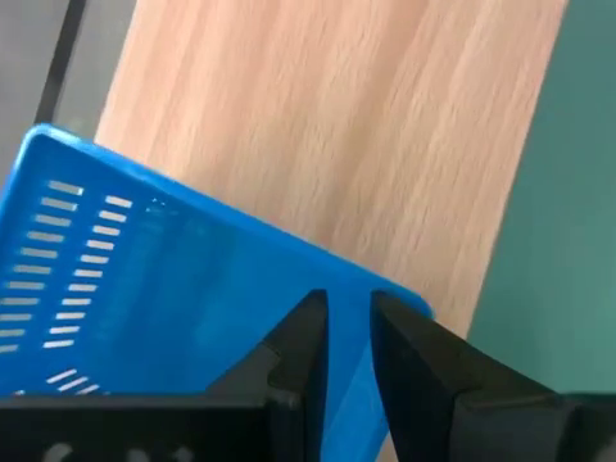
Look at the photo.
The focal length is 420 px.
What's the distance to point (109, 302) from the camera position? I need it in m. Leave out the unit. 0.185
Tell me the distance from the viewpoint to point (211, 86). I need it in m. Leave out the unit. 0.181
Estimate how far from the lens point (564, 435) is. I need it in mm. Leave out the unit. 36
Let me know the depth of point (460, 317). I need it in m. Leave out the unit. 0.148
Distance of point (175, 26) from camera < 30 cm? Yes
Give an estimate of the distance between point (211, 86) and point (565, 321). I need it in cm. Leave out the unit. 18.3
